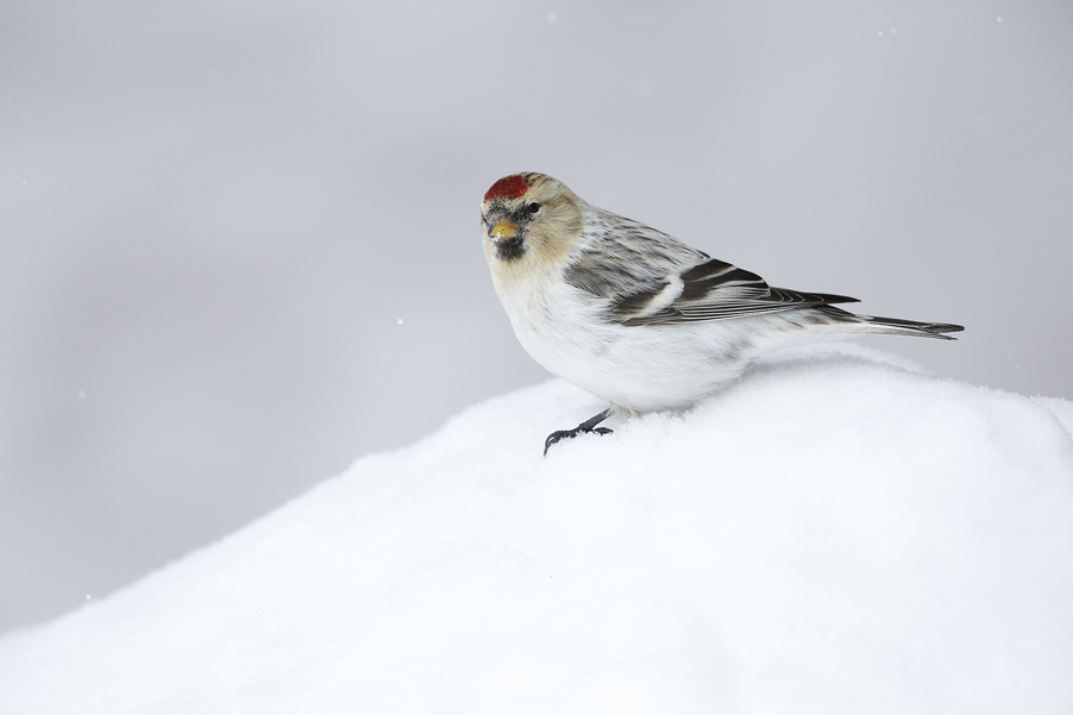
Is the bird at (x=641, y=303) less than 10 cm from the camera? no
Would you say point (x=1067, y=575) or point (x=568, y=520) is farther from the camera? point (x=568, y=520)
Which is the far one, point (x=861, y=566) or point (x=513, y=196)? point (x=513, y=196)
